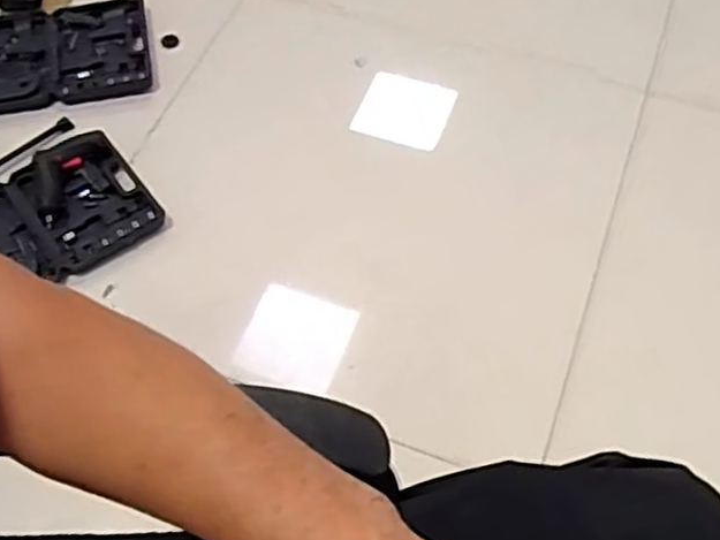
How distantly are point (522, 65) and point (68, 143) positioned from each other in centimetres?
82.5

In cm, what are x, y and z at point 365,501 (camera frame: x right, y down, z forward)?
(0.2, 10.2, 35.1)

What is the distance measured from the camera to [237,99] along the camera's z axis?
1501 millimetres

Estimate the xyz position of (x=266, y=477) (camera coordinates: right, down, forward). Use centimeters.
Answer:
(-4.0, 8.9, 33.6)

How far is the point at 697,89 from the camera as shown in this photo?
4.992ft

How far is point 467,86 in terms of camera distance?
1.522 meters

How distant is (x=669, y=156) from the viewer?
4.629 feet

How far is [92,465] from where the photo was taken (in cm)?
34.7

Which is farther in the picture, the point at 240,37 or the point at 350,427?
the point at 240,37

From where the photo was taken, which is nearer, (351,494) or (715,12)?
(351,494)

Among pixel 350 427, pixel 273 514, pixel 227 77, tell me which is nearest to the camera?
pixel 273 514

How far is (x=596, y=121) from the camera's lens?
1458 mm

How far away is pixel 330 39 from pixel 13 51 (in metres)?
0.613

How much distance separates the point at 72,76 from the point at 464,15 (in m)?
0.752

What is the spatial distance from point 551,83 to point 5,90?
0.994 meters

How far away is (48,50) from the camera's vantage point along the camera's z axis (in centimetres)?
150.0

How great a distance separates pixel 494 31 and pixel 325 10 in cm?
34.3

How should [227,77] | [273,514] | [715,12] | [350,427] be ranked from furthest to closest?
[715,12] > [227,77] > [350,427] > [273,514]

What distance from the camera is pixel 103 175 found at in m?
1.332

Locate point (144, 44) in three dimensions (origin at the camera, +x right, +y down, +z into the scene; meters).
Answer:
(-0.414, -0.432, 1.516)

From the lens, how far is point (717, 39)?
5.300ft

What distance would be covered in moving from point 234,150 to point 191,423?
1.169 meters

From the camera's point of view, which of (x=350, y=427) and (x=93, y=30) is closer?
(x=350, y=427)
